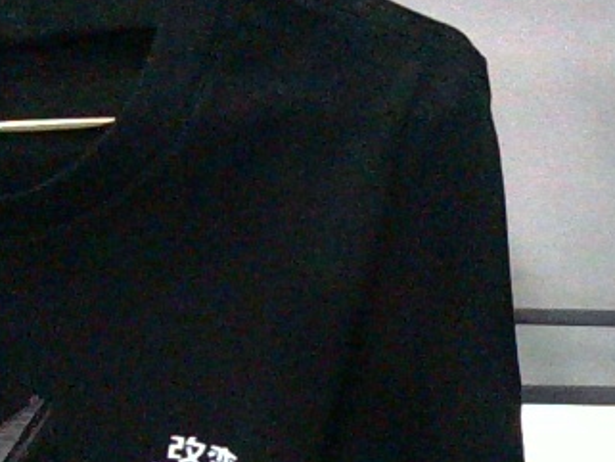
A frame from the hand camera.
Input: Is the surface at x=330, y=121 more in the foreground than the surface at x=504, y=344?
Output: yes
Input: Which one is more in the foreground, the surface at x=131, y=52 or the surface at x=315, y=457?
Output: It's the surface at x=131, y=52.
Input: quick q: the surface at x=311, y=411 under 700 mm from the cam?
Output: yes
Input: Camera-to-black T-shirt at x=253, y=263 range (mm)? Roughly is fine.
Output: Estimated at 280 mm.
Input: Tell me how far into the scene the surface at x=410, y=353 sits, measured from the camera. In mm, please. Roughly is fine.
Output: Looks like 308 mm.
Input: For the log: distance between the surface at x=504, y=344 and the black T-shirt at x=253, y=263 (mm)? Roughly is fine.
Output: Looks like 111 mm.
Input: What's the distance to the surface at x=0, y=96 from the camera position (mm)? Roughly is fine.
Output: I'd estimate 267 mm.
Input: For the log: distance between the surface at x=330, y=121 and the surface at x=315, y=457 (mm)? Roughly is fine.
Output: About 141 mm, straight-line.
